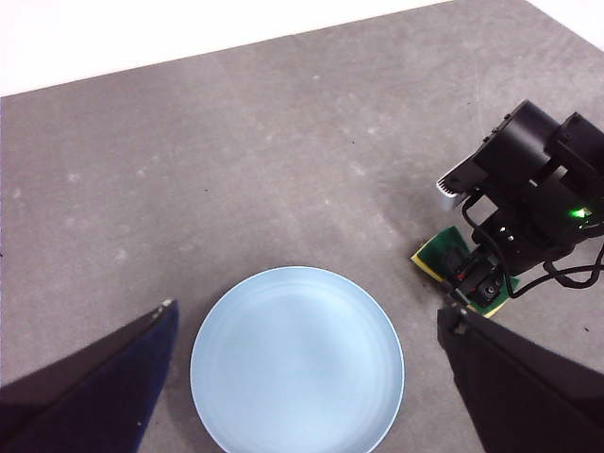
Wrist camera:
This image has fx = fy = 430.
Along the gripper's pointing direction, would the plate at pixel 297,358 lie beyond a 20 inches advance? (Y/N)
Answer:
N.
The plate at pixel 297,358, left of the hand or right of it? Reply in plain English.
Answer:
Compared with the jaws, the plate at pixel 297,358 is off to the left.
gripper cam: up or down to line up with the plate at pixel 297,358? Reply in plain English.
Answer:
For the jaws to point directly at the plate at pixel 297,358, the camera frame direction is down.
